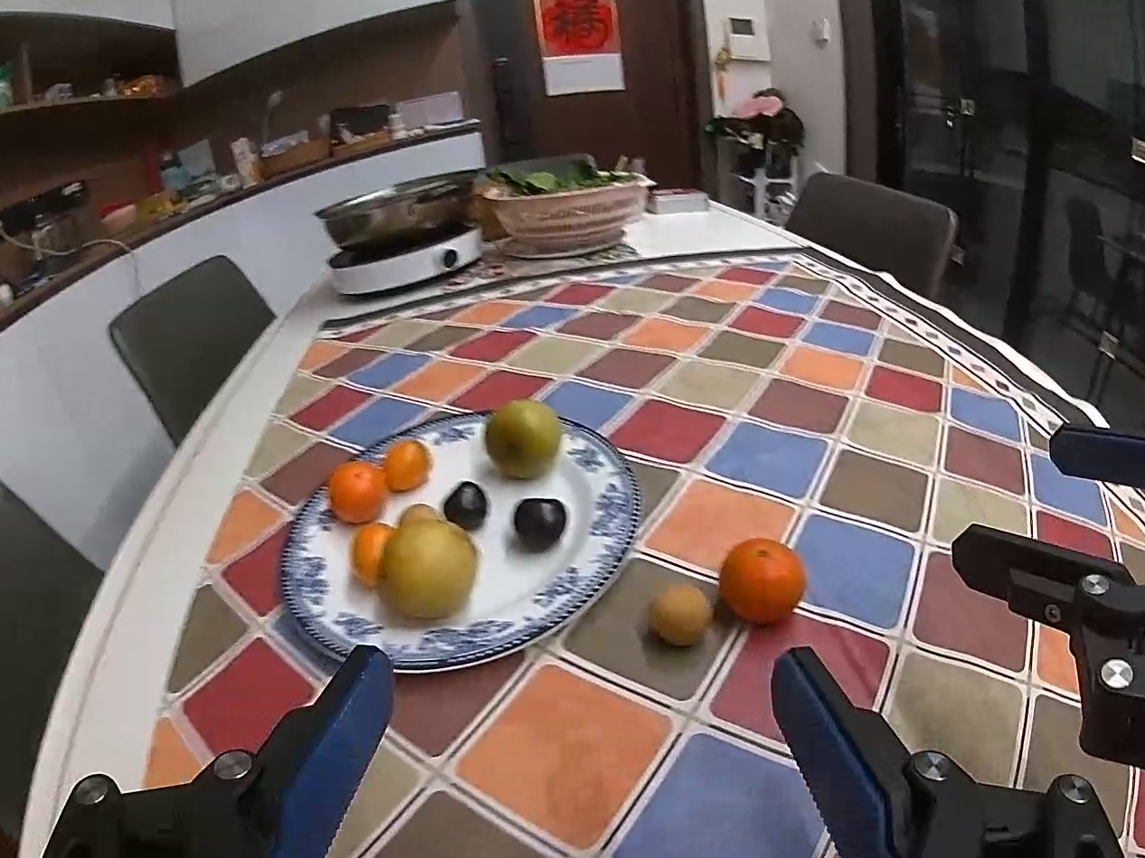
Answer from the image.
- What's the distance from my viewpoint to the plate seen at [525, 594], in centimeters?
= 27.1
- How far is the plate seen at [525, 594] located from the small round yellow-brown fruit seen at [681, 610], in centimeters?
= 8.0
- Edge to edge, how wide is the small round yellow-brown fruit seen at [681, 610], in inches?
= 1.1
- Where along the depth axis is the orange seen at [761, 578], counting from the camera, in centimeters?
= 23.3
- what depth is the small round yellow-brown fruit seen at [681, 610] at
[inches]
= 9.2
